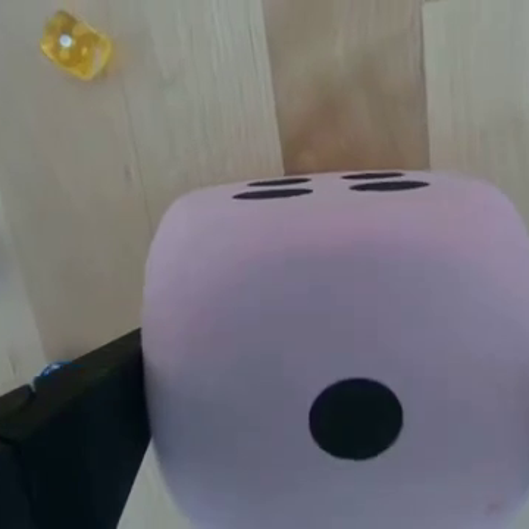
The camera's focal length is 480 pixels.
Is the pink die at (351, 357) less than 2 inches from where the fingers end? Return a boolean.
True

